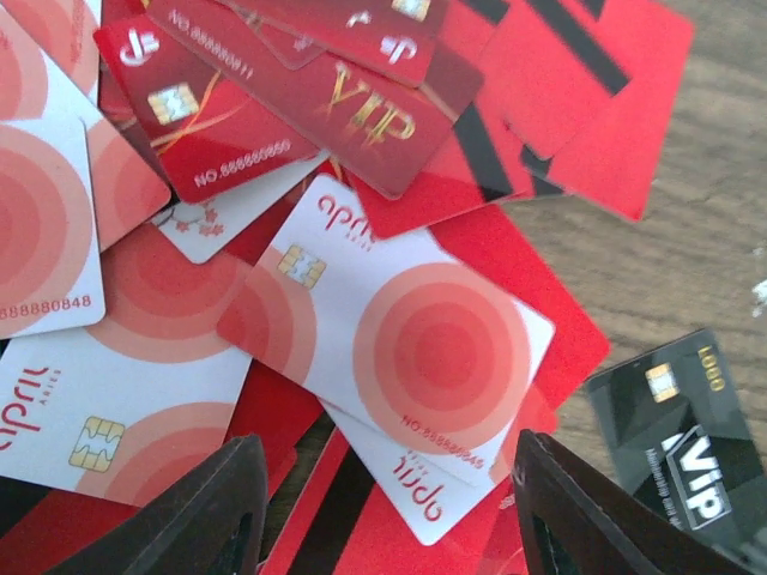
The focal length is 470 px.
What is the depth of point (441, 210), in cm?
14.1
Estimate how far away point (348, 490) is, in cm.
12.5
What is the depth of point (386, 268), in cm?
13.6
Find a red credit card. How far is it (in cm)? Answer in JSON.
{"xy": [213, 138], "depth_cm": 12.6}
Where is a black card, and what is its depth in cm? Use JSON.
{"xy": [675, 430], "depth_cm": 15.3}
